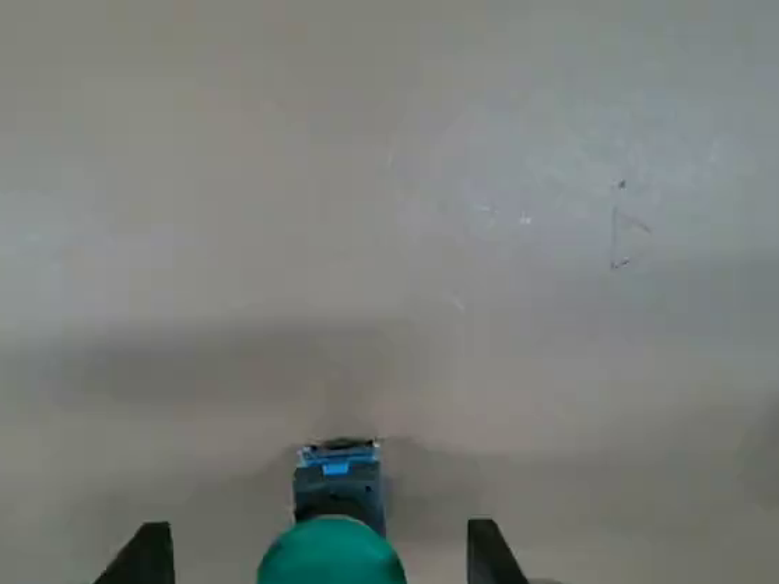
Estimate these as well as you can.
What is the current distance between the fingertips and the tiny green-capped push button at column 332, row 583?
roughly 0.024 m
